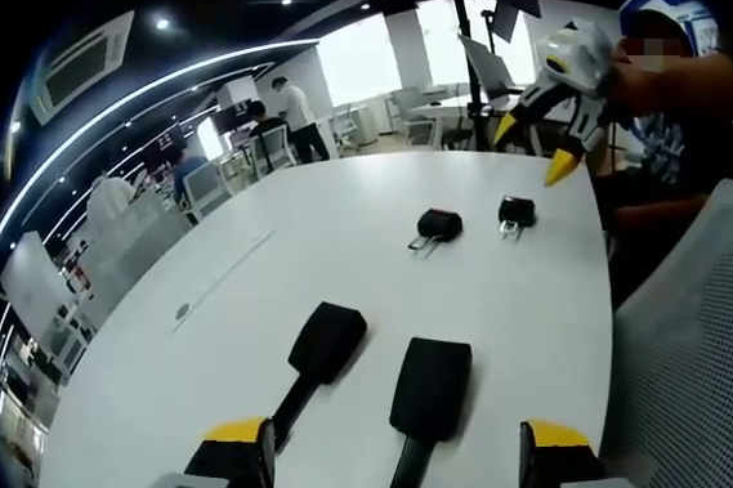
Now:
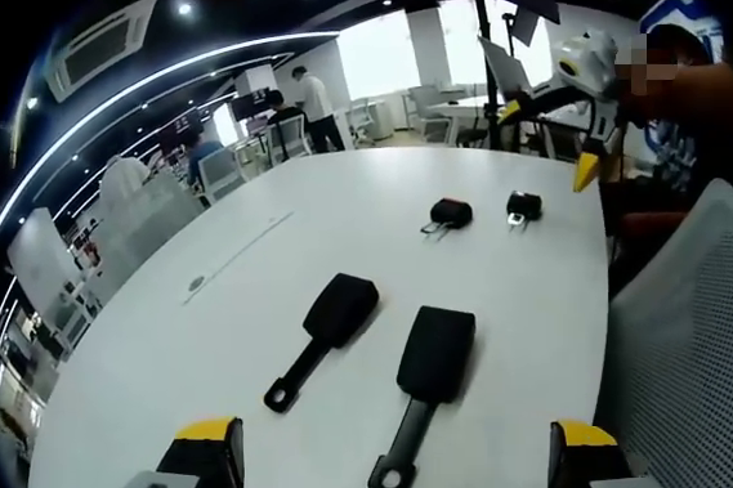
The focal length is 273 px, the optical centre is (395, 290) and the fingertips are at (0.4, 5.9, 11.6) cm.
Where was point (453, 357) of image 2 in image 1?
[449, 392]
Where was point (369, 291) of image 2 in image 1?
[355, 321]
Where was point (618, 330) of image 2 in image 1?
[624, 341]
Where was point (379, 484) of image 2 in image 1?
out of view
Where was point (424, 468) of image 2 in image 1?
out of view
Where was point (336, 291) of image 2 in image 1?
[321, 323]
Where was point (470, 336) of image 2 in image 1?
[467, 368]
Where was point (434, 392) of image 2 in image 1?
[431, 430]
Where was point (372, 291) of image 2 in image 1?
[359, 321]
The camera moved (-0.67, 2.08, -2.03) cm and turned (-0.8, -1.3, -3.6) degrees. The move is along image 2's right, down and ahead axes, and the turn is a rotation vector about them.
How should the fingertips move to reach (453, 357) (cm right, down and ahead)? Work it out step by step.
Match in image 1: (449, 392)
Lens distortion: too large to triangulate
Estimated depth ≈ 19.0 cm
Right of the camera ≈ 4.2 cm
Down from the camera ≈ 4.8 cm
From the fingertips = (right, down, depth) − fingertips = (4.2, 4.8, 19.0) − (0.4, 5.9, 11.6) = (3.8, -1.1, 7.4) cm
Would closing now pinch that exact spot? no
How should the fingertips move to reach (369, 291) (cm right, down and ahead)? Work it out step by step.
Match in image 1: (355, 321)
Lens distortion: small
Without the rotation = (355, 321) rotated by (0.8, 1.3, 3.6) degrees = (360, 315)
Parallax in y = 315 − 291 = 24 px
Pixels from centre = 315 − 290 = 25 px
Depth = (focal length × move down − pixels from centre × move ahead) / parallax = (273 × 2.08 − 25 × (-2.03)) / 24 = (567.84 − (-50.75)) / 24 = 618.59 / 24 = 25.8 cm
Right of the camera = (x − centre x) × depth / focal length = (369 − 395) × 25.8 / 273 = -2.5 cm
Down from the camera = (y − centre y) × depth / focal length = (291 − 290) × 25.8 / 273 = 0.1 cm
From the fingertips = (right, down, depth) − fingertips = (-2.5, 0.1, 25.8) − (0.4, 5.9, 11.6) = (-2.9, -5.8, 14.2) cm
Would closing now pinch that exact spot? no
